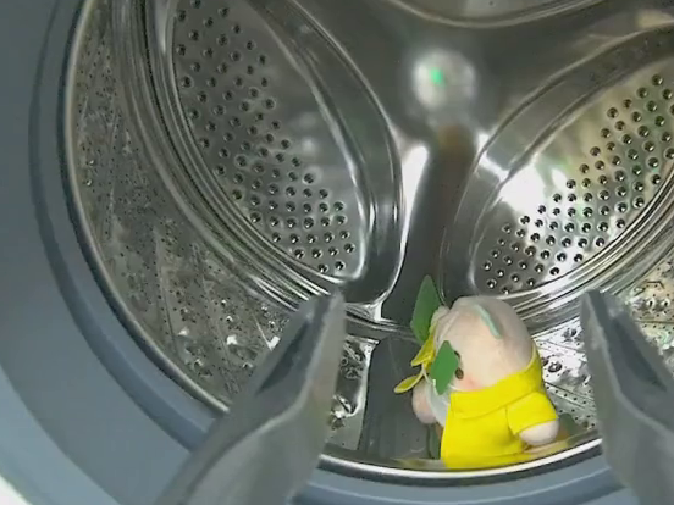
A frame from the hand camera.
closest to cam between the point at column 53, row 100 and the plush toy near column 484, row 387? the point at column 53, row 100
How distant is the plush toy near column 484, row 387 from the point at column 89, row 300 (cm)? around 22cm
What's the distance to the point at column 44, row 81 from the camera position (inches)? around 9in
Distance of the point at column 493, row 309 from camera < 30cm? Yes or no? no
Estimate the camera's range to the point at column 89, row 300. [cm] around 28cm
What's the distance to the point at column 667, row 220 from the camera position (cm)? around 54cm
